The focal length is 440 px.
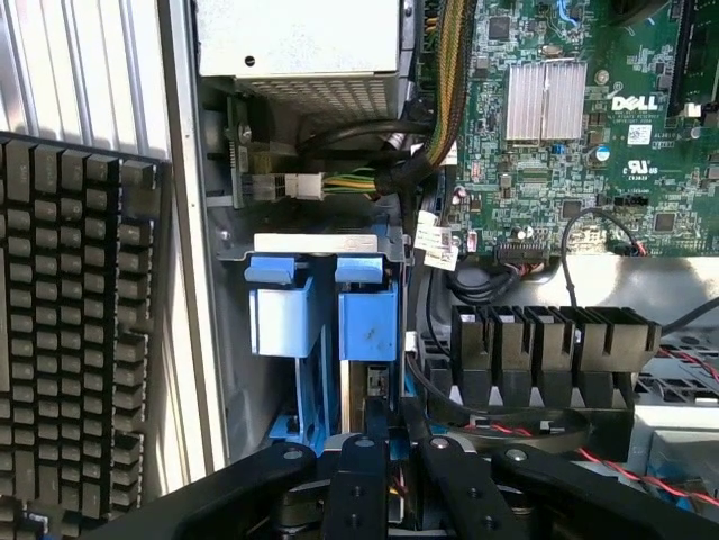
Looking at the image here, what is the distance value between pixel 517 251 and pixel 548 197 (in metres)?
0.039

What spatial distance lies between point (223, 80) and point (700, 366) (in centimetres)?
30.5

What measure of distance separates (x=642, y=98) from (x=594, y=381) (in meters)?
0.172

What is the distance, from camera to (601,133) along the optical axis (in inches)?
10.58

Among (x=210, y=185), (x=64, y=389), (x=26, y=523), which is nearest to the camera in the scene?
(x=210, y=185)

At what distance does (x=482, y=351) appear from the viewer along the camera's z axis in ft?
0.758

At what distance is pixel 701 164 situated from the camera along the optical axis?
0.882ft

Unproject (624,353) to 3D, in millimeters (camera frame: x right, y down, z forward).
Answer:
(135, 40, 223)

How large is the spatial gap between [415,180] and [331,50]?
0.095 meters

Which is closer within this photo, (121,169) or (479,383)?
(479,383)

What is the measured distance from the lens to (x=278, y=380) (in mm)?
250

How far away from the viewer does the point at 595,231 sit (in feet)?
0.926

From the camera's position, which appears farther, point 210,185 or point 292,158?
point 292,158

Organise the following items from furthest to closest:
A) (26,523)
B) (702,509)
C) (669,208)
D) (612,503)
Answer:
(26,523)
(669,208)
(702,509)
(612,503)

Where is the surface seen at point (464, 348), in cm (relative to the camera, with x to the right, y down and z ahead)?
(5.5, 3.8, 22.9)

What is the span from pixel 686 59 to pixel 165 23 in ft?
0.907

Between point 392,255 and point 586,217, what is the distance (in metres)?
0.182

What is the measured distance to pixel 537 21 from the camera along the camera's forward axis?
0.258 m

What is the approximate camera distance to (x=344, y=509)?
0.257 ft

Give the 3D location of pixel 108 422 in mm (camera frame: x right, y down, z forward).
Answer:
(-193, 113, 337)

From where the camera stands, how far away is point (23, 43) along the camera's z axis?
0.307m

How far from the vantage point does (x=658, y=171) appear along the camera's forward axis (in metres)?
0.271

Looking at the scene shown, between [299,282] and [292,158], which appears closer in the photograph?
[299,282]
